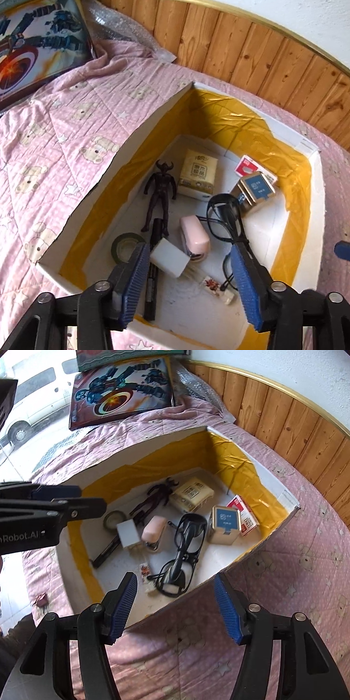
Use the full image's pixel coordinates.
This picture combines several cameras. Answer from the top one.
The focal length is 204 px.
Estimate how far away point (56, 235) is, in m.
0.239
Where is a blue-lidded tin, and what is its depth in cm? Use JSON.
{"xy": [256, 190], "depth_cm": 28.5}
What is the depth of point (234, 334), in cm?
22.2
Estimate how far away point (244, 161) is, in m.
0.330
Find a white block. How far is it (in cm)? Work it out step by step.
Pixel: (169, 256)
Edge pixels: (161, 270), (177, 247)
Size in pixels = √((177 - 161)² + (270 - 247)²) = 28 px
Real size ≈ 3.3 cm
Depth = focal length · real size / size in pixels = 204 · 3.3 / 28 = 24.0 cm
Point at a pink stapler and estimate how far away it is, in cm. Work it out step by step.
Pixel: (195, 237)
Edge pixels: (190, 215), (199, 260)
Size in pixels = √((199 - 190)² + (260 - 215)²) = 46 px
Real size ≈ 6.3 cm
Depth = focal length · real size / size in pixels = 204 · 6.3 / 46 = 27.9 cm
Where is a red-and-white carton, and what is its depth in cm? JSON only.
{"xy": [248, 167], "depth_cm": 33.1}
